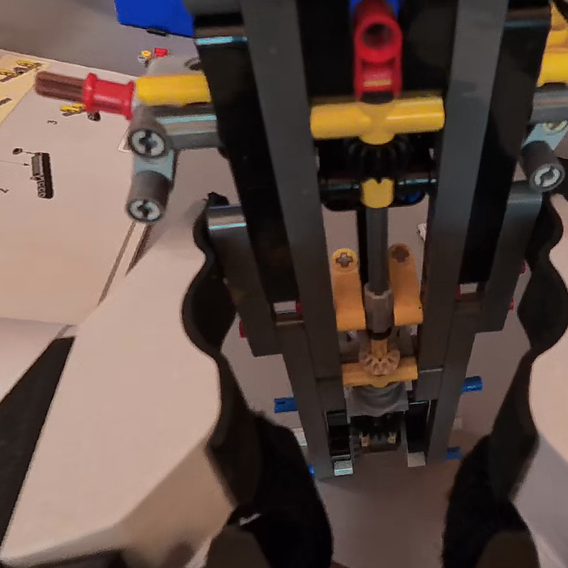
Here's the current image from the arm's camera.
1. How far is the spot at pixel x=203, y=379 to the spot at pixel x=60, y=304? Use inches. Roughly is fine.
Approximately 9 inches.
2. Which of the two, the spot at pixel x=170, y=273 or the spot at pixel x=407, y=499, is further from the camera?
The spot at pixel x=407, y=499.
3. If you measured from the camera, would the spot at pixel x=60, y=304 or the spot at pixel x=203, y=214 be closer?
The spot at pixel x=203, y=214.
4. does the spot at pixel x=160, y=198 sit further than 7 inches away from the lens
Nope.
5. How far away from the viewer does the spot at pixel x=203, y=379 sit? Use inches. Roughly is fine.
Approximately 3 inches.
